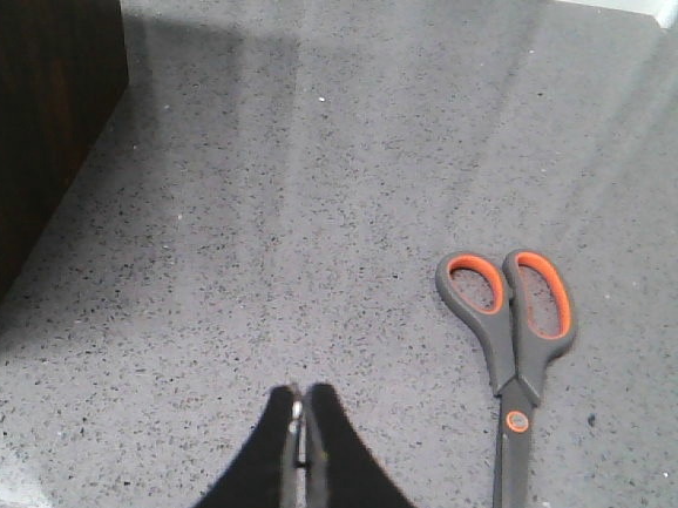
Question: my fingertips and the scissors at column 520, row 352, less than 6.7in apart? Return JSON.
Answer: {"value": false}

